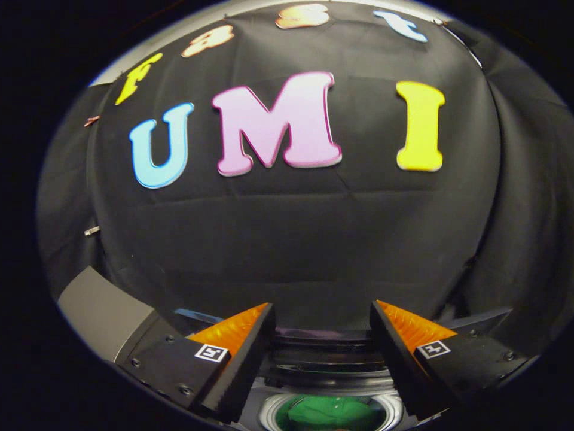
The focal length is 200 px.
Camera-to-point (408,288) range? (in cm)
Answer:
Roughly 59 cm
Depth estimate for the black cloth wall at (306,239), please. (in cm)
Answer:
Roughly 59 cm
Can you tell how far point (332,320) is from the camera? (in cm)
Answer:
Roughly 70 cm
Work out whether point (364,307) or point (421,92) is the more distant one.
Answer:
Point (364,307)
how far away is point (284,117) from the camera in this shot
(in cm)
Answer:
Roughly 47 cm
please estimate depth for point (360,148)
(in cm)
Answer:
Roughly 47 cm
